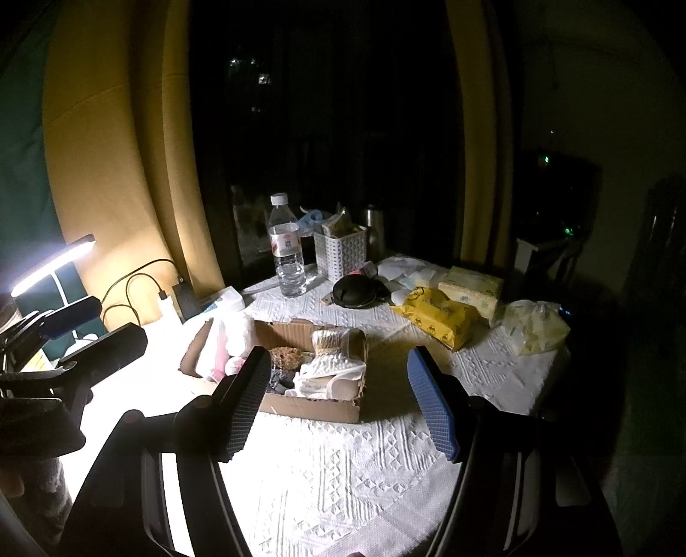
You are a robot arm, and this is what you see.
range to the shallow cardboard box at 314,407	288mm
range to the pale bag at 536,326	372mm
range to the black pouch at 356,291	518mm
range to the tissue pack at 472,289	447mm
